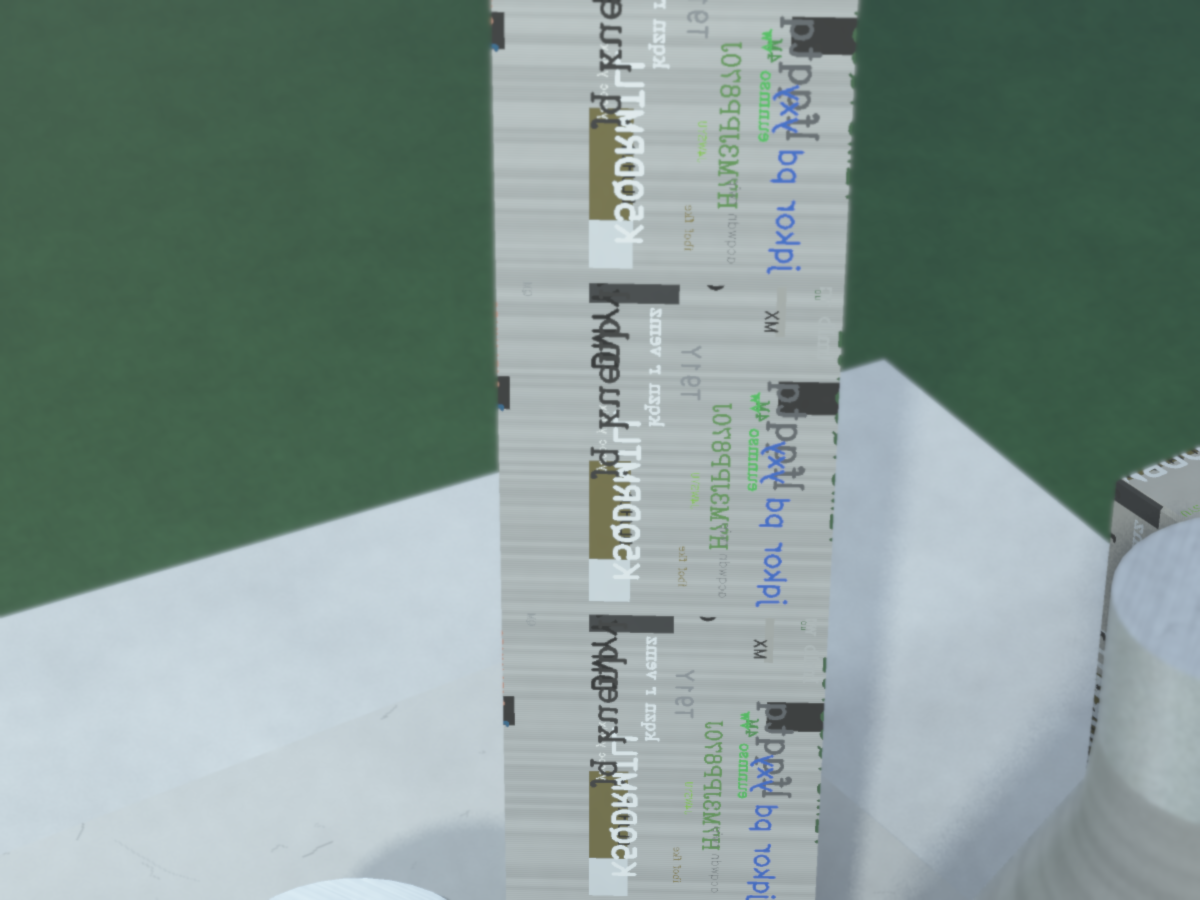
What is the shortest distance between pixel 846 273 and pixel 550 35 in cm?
215.2

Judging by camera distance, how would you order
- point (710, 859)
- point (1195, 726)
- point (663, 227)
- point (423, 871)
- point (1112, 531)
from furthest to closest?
1. point (423, 871)
2. point (1112, 531)
3. point (710, 859)
4. point (663, 227)
5. point (1195, 726)

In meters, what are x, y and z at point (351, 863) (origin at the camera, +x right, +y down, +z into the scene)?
(-0.057, 0.096, 0.756)

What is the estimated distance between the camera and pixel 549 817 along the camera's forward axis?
52.1 centimetres

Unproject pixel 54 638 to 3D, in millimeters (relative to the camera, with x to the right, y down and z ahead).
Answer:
(-139, 48, 834)

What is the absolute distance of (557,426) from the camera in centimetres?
48.1

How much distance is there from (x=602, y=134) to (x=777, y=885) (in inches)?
5.40

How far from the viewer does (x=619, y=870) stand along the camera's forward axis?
1.726ft

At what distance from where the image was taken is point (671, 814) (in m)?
0.519

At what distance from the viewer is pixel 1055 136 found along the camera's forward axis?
9.159 ft

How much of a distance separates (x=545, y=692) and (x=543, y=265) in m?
0.076

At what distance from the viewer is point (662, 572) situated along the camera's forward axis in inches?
19.48

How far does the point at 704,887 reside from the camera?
527mm

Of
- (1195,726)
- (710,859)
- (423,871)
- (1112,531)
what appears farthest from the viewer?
(423,871)

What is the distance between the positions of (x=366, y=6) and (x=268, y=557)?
2.194 meters

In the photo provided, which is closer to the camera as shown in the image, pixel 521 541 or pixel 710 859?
pixel 521 541

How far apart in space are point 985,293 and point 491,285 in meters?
0.387

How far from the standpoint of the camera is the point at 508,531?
49.2 centimetres

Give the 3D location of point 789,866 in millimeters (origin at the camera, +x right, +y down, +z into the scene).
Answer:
(30, 67, 524)

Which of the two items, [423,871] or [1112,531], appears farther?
[423,871]

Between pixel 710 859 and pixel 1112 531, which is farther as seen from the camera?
pixel 1112 531

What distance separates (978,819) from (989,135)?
2066 millimetres

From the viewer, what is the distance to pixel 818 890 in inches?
29.47
